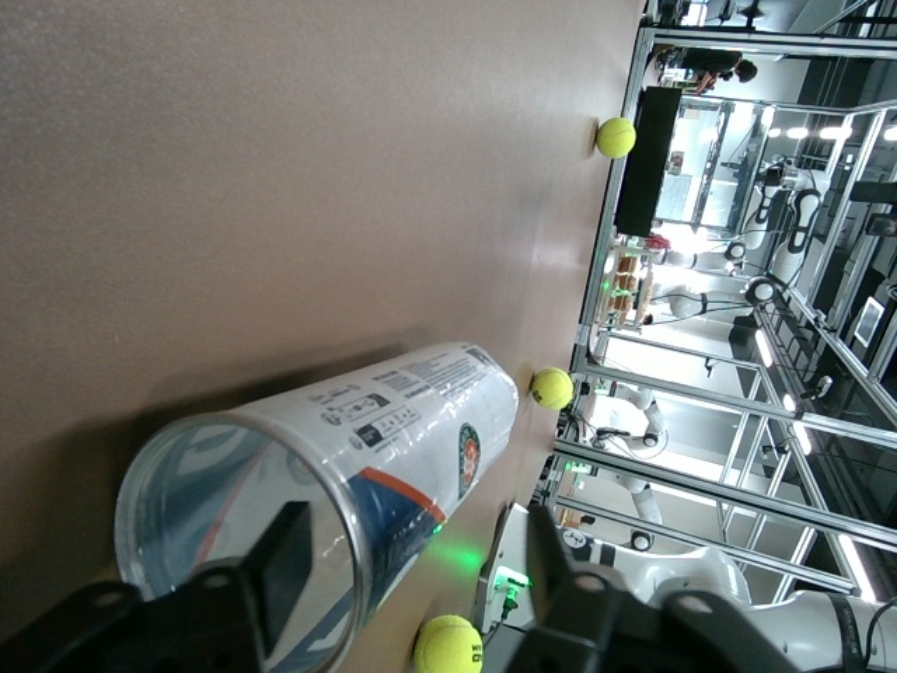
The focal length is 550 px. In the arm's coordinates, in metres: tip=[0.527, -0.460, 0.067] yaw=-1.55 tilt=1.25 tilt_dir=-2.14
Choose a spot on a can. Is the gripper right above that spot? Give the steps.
Can: pixel (384, 445)
Spot straight below the gripper: (412, 545)
Gap right in the picture: about 0.015 m (measured in the arm's xy plane; from this camera angle, the point appears left of the landing spot)
Gap up in the picture: about 0.026 m
Picture right, in the arm's axes = (cos(yaw), sin(yaw)) = (cos(-1.55), sin(-1.55)) = (0.021, -1.000)
Picture up, in the arm's axes = (-sin(yaw), cos(yaw)) = (1.000, 0.021)
Move = gap right * picture right + gap up * picture up = 0.015 * (0.021, -1.000) + 0.026 * (1.000, 0.021) = (0.026, -0.014) m
Goal = tip + move = (0.527, -0.460) + (0.026, -0.014) = (0.553, -0.474) m
Length of the move = sqrt(0.026^2 + (-0.014)^2) = 0.030 m
Lined up (within 0.02 m)? 0.030 >= 0.02, so no
